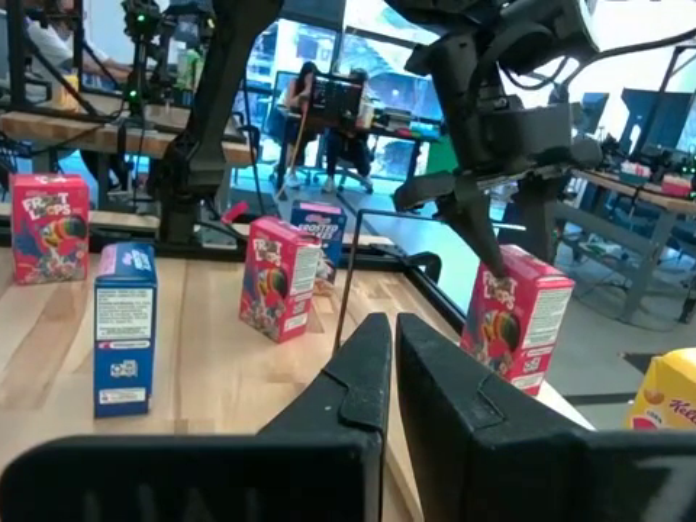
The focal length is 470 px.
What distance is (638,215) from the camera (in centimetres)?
350.2

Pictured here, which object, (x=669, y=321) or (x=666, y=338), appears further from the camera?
(x=669, y=321)

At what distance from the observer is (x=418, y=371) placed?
81 millimetres

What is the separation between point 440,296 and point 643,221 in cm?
350.4

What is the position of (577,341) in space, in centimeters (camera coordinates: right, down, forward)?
(131.7, 46.0, 265.8)

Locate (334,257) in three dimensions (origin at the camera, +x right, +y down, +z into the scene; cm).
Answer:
(-1.8, -0.5, 65.4)

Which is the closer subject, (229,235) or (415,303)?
(415,303)

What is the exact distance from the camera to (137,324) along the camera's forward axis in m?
0.35

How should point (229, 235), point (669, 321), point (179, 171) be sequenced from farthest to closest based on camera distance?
point (669, 321)
point (229, 235)
point (179, 171)

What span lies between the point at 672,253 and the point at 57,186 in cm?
430.3

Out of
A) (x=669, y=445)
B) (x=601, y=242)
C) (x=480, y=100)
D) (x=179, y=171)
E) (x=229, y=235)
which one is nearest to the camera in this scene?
(x=669, y=445)

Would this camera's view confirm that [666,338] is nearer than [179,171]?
No

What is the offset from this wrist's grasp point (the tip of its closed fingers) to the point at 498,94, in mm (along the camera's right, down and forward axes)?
(114, -158, 284)

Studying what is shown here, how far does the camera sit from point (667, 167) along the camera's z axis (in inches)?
127.50

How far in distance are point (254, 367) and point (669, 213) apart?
3.39m

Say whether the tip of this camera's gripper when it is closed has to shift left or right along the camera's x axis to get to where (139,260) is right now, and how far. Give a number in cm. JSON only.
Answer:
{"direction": "left", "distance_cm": 17.6}

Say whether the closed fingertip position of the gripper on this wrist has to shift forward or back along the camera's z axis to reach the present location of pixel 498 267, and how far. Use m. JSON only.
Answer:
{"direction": "forward", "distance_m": 0.296}

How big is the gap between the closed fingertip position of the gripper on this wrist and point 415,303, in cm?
59.4

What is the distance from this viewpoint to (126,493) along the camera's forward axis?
3.5 centimetres

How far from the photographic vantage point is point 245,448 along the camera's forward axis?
0.116ft

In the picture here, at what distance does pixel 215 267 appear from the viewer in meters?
0.69

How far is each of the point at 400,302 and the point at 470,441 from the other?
0.64 m

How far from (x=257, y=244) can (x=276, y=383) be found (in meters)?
0.16

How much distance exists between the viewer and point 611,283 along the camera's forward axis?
3581 millimetres

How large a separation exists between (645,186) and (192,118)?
3.36 metres

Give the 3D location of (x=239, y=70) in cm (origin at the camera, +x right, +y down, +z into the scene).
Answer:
(-13.6, -24.1, 59.5)

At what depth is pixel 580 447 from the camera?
0.04 metres
